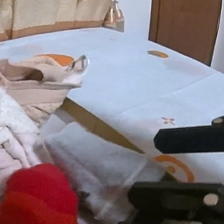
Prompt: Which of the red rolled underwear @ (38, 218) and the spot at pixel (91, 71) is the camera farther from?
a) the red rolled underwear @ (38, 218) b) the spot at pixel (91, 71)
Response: b

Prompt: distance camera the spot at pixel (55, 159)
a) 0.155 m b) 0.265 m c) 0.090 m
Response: a

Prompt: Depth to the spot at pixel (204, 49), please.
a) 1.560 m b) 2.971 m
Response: a

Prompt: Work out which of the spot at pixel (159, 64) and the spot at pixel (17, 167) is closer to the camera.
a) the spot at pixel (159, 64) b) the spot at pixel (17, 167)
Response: b

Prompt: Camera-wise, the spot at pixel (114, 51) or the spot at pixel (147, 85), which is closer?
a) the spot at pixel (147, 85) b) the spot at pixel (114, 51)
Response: a

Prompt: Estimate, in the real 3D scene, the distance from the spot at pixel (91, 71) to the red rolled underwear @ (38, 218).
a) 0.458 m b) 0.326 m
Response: b

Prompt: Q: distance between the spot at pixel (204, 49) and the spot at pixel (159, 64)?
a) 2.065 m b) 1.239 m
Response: b

